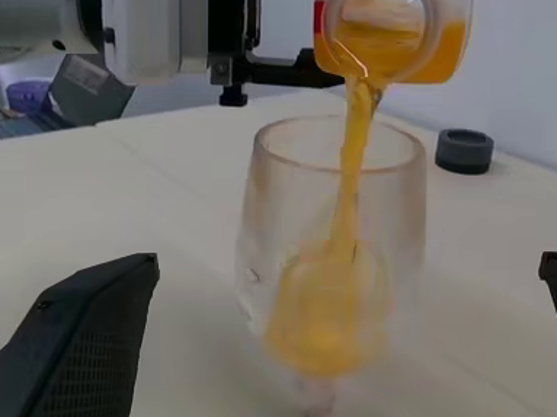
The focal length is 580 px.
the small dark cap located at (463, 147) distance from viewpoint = 25.7 inches
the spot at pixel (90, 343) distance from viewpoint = 2.9 inches
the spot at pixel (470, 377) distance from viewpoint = 13.8 inches
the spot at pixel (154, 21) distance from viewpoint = 8.4 inches
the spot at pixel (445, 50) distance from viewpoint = 8.0 inches
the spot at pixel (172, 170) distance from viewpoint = 24.6 inches
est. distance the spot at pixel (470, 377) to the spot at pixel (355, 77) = 9.1 inches
